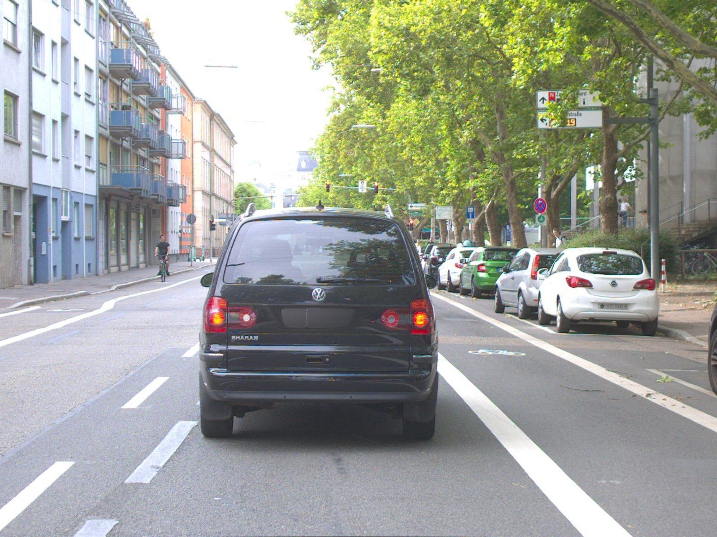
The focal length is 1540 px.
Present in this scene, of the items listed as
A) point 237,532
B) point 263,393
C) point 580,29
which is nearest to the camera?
point 237,532

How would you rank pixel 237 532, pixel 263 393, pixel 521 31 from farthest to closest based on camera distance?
pixel 521 31 → pixel 263 393 → pixel 237 532

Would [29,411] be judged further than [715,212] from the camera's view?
No

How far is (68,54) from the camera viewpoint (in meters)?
55.1

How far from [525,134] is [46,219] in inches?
852

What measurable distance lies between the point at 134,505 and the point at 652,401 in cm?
745

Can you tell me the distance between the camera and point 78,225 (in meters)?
58.2

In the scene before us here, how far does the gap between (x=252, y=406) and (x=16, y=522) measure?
2503 millimetres

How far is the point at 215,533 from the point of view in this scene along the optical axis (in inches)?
314

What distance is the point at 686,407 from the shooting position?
14467mm

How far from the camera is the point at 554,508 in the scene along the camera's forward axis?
8711 mm

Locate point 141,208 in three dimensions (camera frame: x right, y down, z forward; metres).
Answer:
(-10.87, -2.98, 76.78)

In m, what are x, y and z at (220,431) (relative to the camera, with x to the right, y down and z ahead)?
(-0.97, 1.14, 10.77)

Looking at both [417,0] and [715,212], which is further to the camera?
[715,212]

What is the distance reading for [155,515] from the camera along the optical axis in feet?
27.7

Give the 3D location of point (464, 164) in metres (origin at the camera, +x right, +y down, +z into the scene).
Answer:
(5.49, -5.35, 79.43)

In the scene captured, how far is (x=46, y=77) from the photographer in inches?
1974

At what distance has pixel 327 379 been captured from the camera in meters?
10.3

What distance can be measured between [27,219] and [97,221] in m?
13.8

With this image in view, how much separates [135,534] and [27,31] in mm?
42087

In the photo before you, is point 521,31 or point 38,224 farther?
point 38,224

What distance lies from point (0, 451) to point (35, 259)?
130 feet

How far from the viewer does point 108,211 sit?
2516 inches
